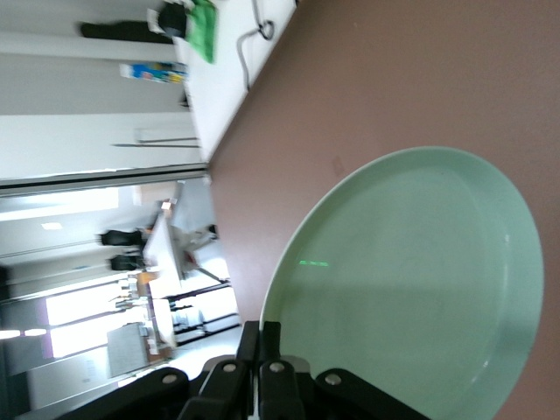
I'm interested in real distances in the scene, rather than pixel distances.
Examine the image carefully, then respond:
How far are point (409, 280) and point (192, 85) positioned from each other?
1142mm

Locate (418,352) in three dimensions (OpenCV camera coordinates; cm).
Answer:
(7.5, 7.6, 18.6)

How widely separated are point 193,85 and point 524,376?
1.137m

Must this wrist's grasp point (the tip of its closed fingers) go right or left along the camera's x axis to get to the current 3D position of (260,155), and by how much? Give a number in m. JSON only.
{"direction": "left", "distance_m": 0.041}

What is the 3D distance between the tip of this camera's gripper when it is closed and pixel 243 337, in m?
0.024

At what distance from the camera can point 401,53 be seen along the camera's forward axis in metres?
0.393

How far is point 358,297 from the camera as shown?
0.173m

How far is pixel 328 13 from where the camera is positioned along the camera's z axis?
19.32 inches

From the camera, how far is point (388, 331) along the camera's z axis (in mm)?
181

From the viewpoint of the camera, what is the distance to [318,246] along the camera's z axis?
15.9cm

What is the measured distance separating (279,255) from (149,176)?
2.391ft

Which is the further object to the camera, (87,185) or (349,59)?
(87,185)

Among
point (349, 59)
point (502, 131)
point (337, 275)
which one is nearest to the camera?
point (337, 275)

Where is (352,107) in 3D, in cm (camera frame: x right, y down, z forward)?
(9.9, -15.2, 48.1)

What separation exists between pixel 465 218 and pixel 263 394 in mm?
135

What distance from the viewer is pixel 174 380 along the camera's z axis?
0.108 metres

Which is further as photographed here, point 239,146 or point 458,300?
point 239,146

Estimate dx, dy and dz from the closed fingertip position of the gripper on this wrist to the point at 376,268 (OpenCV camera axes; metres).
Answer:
(0.058, -0.035, 0.008)

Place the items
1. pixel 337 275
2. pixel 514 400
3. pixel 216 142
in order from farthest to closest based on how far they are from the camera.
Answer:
pixel 216 142 → pixel 514 400 → pixel 337 275

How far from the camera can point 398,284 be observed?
177 mm

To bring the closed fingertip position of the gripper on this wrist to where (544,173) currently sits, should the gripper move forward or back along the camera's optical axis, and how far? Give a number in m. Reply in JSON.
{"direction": "forward", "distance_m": 0.121}

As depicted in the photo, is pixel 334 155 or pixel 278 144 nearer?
pixel 334 155

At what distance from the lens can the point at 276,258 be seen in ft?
2.576

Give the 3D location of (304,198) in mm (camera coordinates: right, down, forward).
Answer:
(41, -29, 636)

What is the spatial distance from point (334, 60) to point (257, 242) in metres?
0.503

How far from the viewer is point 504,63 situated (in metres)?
0.298

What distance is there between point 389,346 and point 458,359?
42 millimetres
